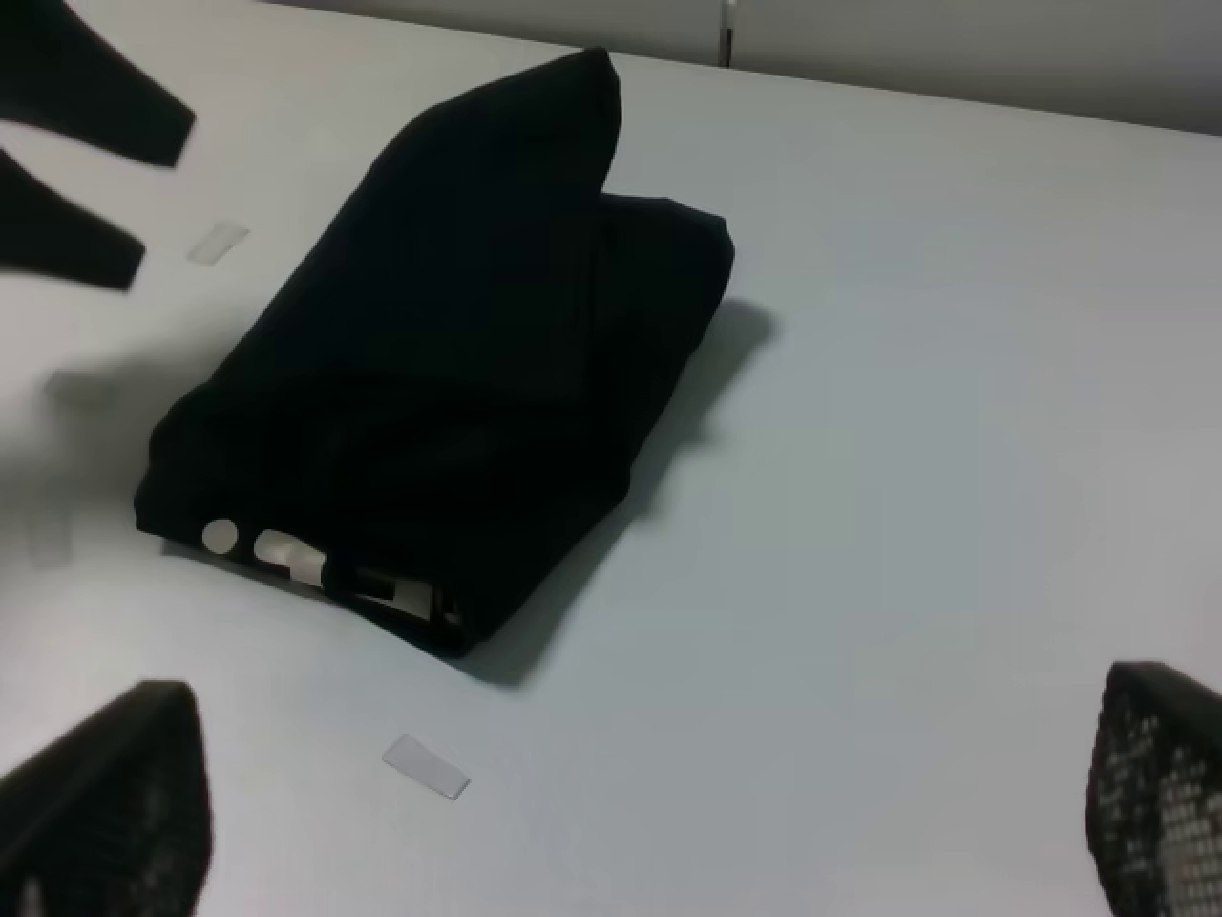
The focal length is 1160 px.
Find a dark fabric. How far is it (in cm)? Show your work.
Position in the image: (440, 405)
Opposite edges: (317, 244), (623, 495)
Size in pixels = sqrt((623 - 317)**2 + (495 - 244)**2) = 396 px
Actual size ~ 16.7 cm
Distance from the camera = focal length * actual size / size in pixels = 1160 * 16.7 / 396 = 48.9 cm
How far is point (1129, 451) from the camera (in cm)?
49.8
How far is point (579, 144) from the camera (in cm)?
47.0
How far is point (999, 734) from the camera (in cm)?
41.2
